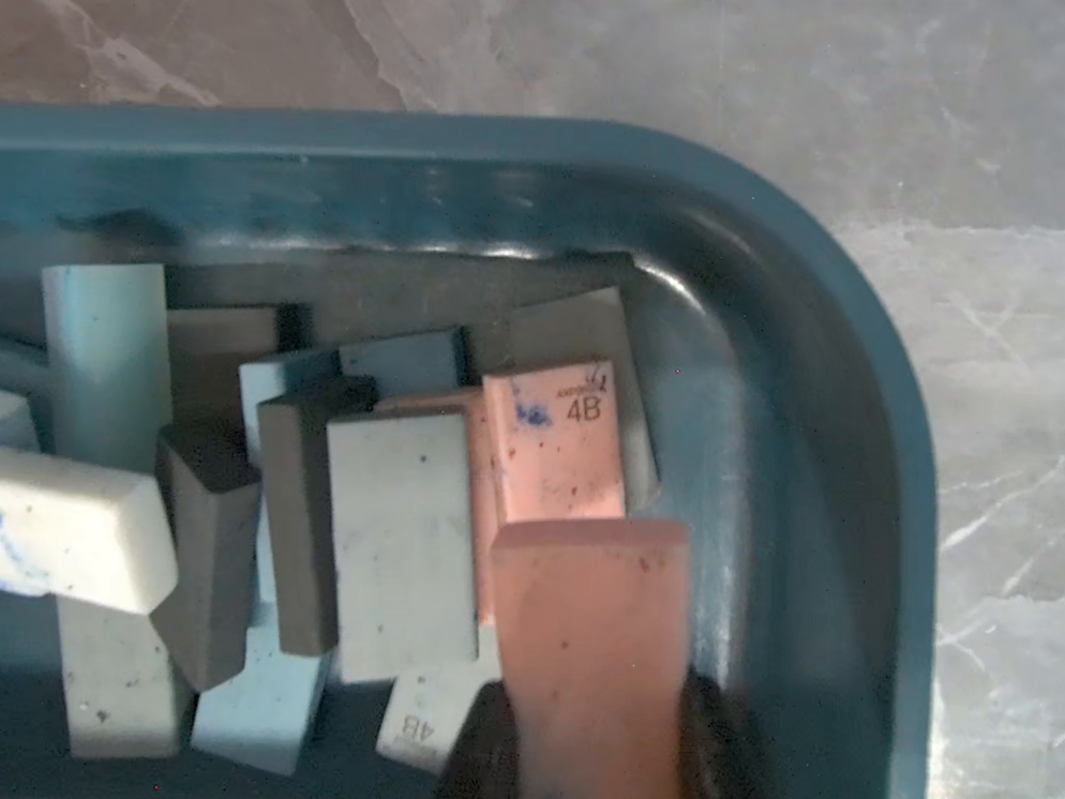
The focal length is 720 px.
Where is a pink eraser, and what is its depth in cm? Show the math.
Pixel: (593, 581)
Endpoints: (513, 709), (679, 709)
Size in pixels = 679 - 513 = 166 px
True size ≈ 2.0 cm
Depth = focal length * true size / size in pixels = 720 * 2.0 / 166 = 8.7 cm
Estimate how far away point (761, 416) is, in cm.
15.3
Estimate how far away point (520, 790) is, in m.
0.091
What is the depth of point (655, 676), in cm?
8.8
